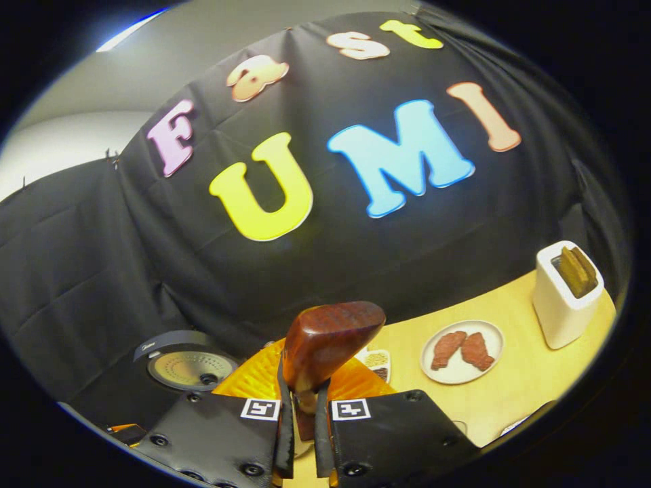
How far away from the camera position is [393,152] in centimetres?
55.4

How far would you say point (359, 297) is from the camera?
27.24 inches

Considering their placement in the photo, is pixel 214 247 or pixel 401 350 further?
pixel 214 247

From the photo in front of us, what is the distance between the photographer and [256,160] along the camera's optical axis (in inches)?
24.36

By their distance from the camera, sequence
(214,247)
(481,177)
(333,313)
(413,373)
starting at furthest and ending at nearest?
(214,247) → (481,177) → (413,373) → (333,313)

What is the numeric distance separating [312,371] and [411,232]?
60.3 cm

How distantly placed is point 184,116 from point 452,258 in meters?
1.17

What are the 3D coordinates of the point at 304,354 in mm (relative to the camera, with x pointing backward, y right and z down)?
(-68, -7, 44)

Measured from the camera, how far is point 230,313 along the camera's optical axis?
0.80m

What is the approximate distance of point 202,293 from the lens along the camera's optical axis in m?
0.80

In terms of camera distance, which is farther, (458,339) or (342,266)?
(342,266)

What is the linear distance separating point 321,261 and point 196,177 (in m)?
0.57

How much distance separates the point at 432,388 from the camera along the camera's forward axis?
32.6 cm

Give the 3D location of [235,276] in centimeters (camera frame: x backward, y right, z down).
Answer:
(-74.3, -32.6, 13.7)

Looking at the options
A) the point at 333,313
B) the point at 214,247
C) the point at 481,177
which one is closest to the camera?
the point at 333,313

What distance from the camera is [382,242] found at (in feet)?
2.07

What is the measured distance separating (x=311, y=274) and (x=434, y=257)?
0.40 meters

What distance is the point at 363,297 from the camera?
0.69m

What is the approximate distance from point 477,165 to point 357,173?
391 millimetres

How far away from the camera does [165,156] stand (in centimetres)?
67.3

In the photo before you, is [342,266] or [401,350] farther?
[342,266]

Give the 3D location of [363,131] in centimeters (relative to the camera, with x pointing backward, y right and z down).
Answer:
(-55.0, 11.7, -36.6)

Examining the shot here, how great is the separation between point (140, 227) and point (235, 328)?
718 millimetres
